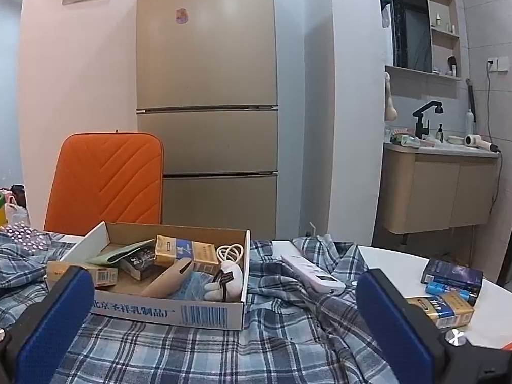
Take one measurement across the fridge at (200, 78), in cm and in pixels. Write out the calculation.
Actual span ≈ 51.4 cm
Opposite edges: (137, 79), (276, 77)
Span in pixels = √((276 - 137)² + (79 - 77)²) = 139 px
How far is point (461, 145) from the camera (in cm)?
150.7
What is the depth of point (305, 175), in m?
1.674
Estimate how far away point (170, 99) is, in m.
1.110
